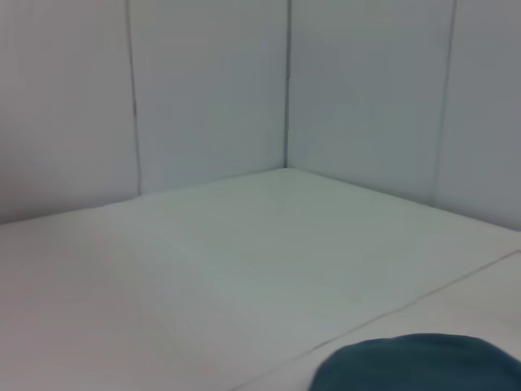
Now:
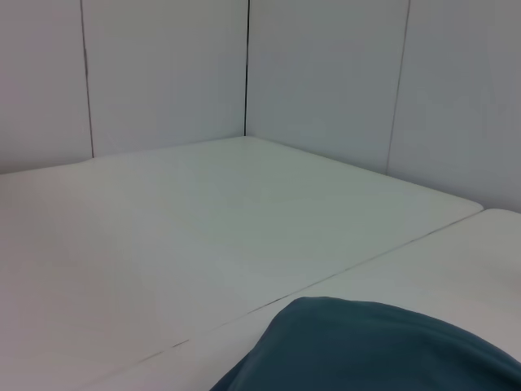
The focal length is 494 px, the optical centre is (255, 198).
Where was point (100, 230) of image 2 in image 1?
[150, 270]
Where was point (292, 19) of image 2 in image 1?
[330, 52]
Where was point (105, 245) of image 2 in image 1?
[155, 286]
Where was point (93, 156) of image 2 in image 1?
[139, 193]
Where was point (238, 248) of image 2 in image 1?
[285, 287]
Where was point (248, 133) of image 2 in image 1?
[289, 164]
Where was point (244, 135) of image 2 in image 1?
[285, 167]
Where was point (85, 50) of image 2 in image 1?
[131, 93]
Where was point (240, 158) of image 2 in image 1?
[282, 191]
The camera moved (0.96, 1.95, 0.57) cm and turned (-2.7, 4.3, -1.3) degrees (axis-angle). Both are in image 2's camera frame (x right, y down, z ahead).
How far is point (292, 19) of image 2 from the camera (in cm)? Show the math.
Same point in image 1: (330, 52)
Lens distortion: small
Corrected for the turn = (330, 52) rotated by (2.7, -4.3, 1.3) degrees = (297, 29)
Shift in y = 29 − 19 = 10 px
Pixels from centre = 29 − 198 = -169 px
Depth = (focal length × move down − pixels from centre × move ahead) / shift = (494 × 1.95 − (-169) × 0.57) / 10 = (963.3 − (-96.33)) / 10 = 1059.63 / 10 = 106.0 cm
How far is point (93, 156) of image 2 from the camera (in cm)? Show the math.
Same point in image 1: (139, 193)
Lens distortion: small
Corrected for the turn = (139, 193) rotated by (2.7, -4.3, 1.3) degrees = (99, 166)
Shift in y = 166 − 156 = 10 px
Pixels from centre = 166 − 198 = -32 px
Depth = (focal length × move down − pixels from centre × move ahead) / shift = (494 × 1.95 − (-32) × 0.57) / 10 = (963.3 − (-18.24)) / 10 = 981.54 / 10 = 98.2 cm
